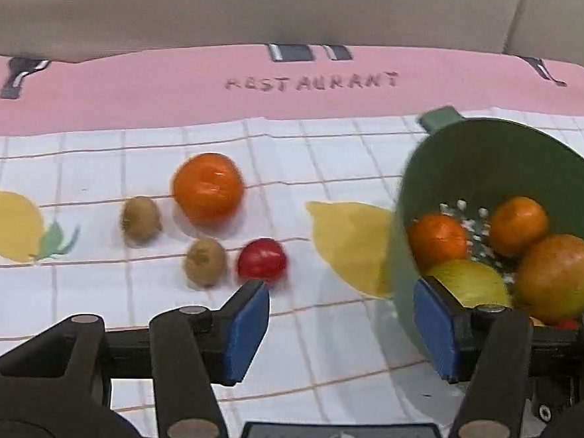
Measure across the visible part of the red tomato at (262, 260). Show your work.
Actual span ~ 3.1 cm
Opposite edges: (238, 256), (288, 265)
Apparent span = sqrt((288 - 238)**2 + (265 - 256)**2) = 51 px
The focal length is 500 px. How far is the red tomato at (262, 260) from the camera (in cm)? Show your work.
Distance = focal length * actual span / apparent span = 500 * 3.1 / 51 = 30.4 cm
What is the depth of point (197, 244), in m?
0.286
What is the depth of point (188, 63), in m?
0.436
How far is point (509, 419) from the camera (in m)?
0.063
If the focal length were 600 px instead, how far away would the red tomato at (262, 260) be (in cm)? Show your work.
Distance = focal length * actual span / apparent span = 600 * 3.1 / 51 = 36.5 cm
